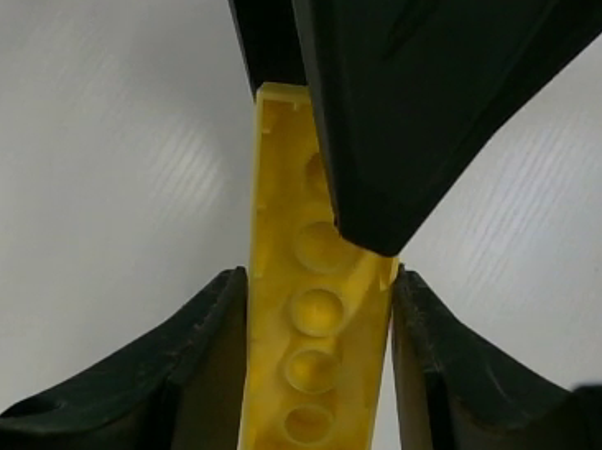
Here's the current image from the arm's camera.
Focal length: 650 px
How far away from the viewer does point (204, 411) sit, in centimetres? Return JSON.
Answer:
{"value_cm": 10}
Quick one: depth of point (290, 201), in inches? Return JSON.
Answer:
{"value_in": 5}
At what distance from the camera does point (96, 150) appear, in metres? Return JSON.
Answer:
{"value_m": 0.29}
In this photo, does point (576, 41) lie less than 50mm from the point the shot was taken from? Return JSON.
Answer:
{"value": false}
